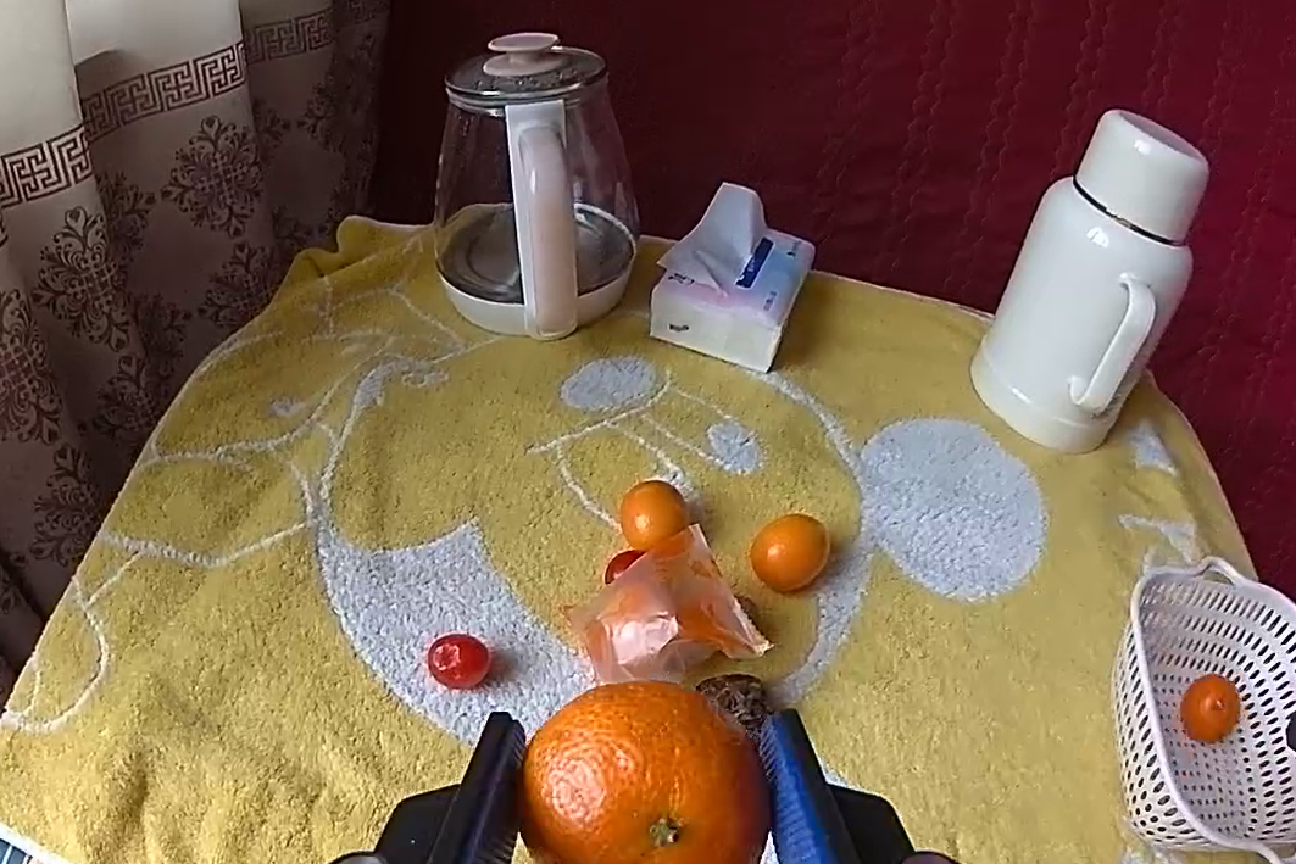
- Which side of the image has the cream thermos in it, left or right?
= right
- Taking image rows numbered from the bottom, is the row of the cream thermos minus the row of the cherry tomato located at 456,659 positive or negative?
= positive
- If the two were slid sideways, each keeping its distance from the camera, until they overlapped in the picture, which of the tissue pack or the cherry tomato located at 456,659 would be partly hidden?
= the tissue pack
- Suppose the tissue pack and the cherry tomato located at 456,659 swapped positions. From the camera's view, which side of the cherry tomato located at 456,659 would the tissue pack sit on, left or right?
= left
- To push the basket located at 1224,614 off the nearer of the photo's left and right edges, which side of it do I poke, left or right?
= left
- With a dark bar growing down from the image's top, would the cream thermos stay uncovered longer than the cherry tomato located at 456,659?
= no
